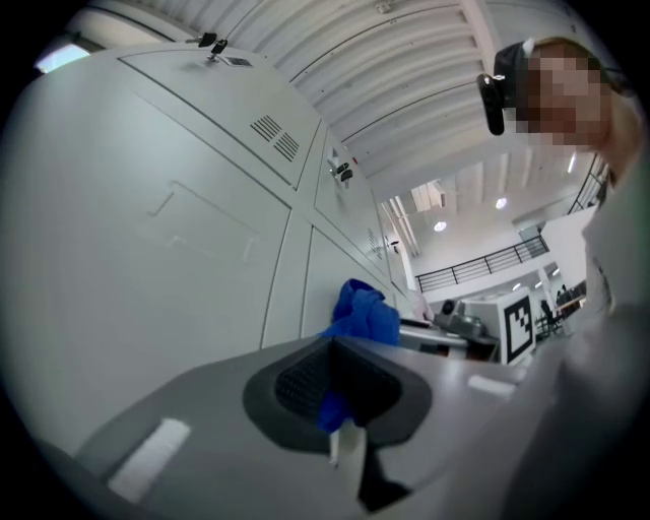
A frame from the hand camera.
Less than 300 mm from the camera: is that where the spot at (350, 244) is? Reply YES or NO.
YES
Is distance camera to the spot at (445, 254) smaller than 2600 mm? Reply YES or NO.
NO
Estimate the distance between the camera and the spot at (286, 301). In millimeters, please. Number only.
108
Depth estimate for the spot at (326, 316), please. In millimeters, please. Number only.
138
